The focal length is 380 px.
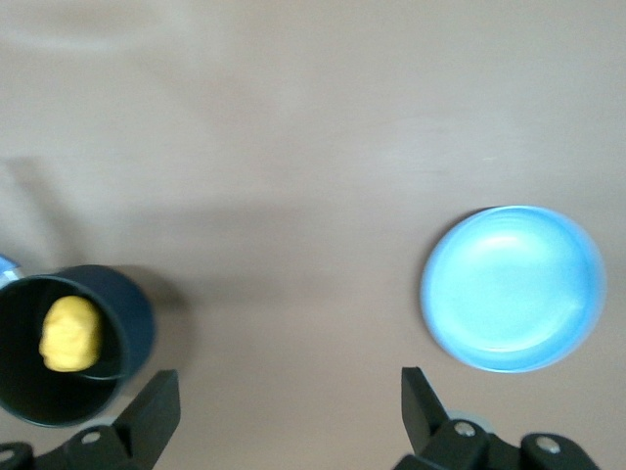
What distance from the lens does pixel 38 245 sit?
0.471m

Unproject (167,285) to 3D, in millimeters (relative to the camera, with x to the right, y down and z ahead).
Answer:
(-185, 61, 473)

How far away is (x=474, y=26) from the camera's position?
0.420 meters

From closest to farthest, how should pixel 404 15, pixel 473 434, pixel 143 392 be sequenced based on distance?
1. pixel 473 434
2. pixel 143 392
3. pixel 404 15

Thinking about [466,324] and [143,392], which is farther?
[466,324]

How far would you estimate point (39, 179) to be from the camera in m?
0.460

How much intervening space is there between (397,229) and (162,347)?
0.331 metres

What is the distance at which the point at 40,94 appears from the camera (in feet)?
1.467

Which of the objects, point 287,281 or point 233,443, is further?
point 233,443

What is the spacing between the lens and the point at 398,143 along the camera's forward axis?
440 millimetres

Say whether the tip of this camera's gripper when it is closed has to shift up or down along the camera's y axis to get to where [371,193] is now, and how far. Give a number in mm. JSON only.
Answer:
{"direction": "up", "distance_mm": 111}

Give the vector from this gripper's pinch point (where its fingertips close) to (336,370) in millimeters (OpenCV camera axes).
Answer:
(38, 110, 315)

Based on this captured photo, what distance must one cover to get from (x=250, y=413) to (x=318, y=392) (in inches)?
3.70

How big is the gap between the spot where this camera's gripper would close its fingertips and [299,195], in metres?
0.308

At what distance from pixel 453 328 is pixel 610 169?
0.849 ft

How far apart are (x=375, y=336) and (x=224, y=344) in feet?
0.625

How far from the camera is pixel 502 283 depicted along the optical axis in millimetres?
452

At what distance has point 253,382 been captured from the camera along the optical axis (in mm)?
486

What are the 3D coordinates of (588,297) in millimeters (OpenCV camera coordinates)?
(319, 71, 439)

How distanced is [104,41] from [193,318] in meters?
0.346

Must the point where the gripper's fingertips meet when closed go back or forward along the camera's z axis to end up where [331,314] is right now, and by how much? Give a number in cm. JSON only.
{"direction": "forward", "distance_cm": 30.6}

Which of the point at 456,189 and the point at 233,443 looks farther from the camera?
the point at 233,443

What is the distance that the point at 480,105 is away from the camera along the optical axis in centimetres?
43.0

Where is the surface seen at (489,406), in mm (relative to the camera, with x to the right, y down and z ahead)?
(222, 217, 478)

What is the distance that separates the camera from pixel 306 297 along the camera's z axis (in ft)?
1.536

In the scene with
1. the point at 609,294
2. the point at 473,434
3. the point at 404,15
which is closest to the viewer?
the point at 473,434

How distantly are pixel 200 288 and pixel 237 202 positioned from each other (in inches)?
4.65
